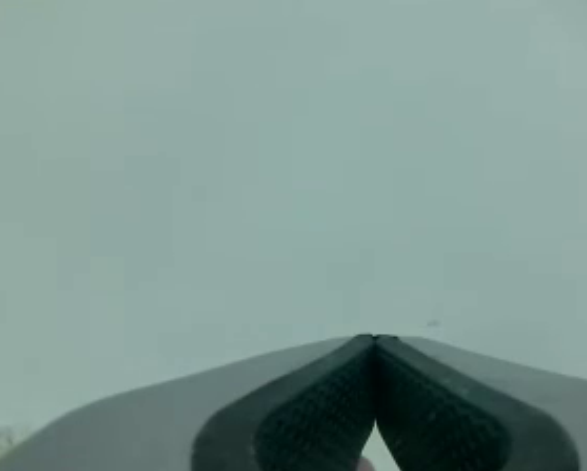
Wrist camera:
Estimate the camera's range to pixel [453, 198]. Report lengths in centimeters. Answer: Its depth is about 53.2 cm.
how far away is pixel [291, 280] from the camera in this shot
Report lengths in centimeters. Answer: The depth is 54.2 cm.
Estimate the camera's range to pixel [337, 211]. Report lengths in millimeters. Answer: Depth: 543 mm.
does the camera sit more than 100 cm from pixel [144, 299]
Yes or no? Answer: No.
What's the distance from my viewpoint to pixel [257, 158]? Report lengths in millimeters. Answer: Roughly 555 mm from the viewpoint.
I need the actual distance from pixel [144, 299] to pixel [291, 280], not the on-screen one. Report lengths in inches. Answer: Roughly 10.2 in in a straight line.
